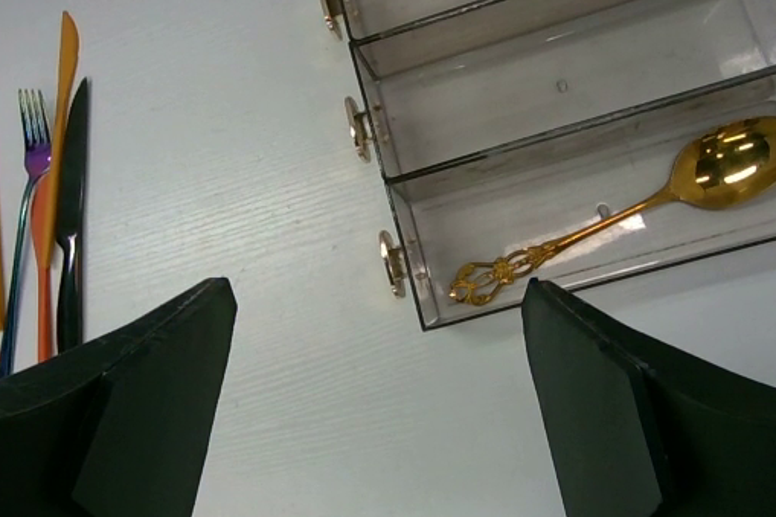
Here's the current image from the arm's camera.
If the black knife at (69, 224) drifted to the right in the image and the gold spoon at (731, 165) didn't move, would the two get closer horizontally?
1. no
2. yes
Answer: 2
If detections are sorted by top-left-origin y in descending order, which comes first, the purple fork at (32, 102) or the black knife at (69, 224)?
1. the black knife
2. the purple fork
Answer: 1
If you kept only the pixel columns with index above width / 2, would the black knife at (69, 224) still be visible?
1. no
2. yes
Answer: 1
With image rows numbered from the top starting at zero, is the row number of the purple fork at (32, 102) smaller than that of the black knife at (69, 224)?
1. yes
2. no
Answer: 1
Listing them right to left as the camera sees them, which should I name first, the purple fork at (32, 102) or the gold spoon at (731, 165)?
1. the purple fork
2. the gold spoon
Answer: 2
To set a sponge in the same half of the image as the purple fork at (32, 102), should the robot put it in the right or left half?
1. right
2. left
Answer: 2
